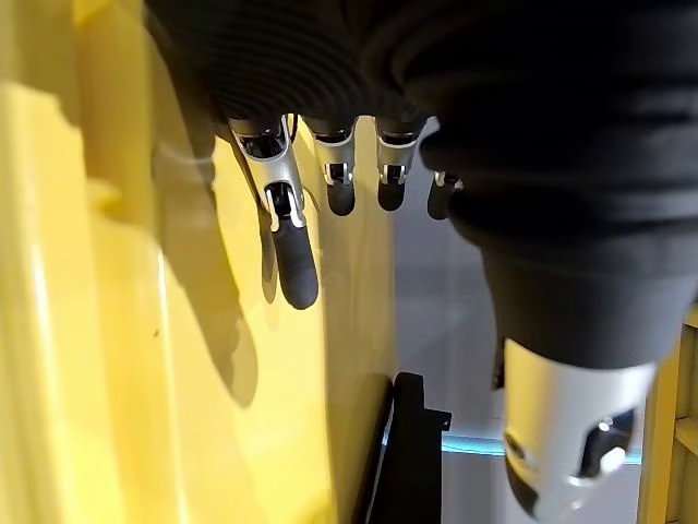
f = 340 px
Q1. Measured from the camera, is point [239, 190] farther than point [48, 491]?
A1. Yes

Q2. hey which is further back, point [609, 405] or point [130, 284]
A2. Point [130, 284]

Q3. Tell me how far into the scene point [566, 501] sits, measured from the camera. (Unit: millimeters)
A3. 71 mm

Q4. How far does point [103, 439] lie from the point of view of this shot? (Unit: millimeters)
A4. 78 mm

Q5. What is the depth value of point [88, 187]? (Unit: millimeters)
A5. 75 mm

